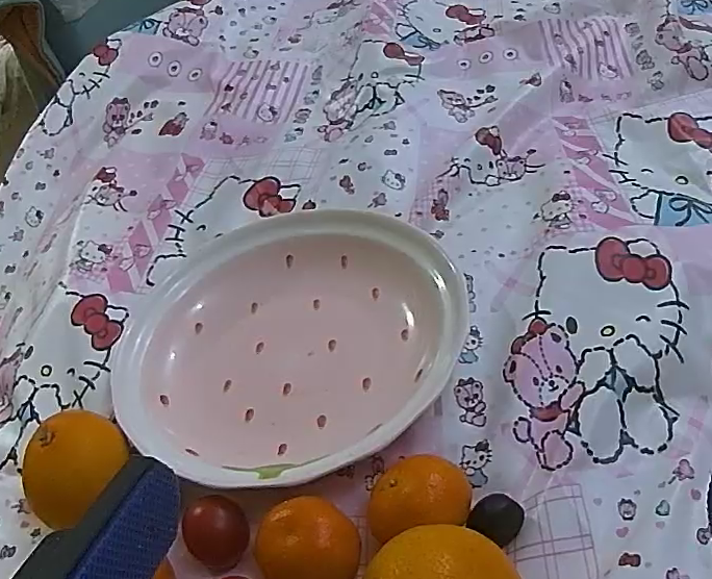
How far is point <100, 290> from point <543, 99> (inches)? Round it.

14 inches.

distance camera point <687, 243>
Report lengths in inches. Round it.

13 inches.

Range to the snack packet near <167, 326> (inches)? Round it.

I can't answer that: there isn't a snack packet in the photo.

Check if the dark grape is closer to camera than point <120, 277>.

Yes.

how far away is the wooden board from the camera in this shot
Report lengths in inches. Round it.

I don't see a wooden board.

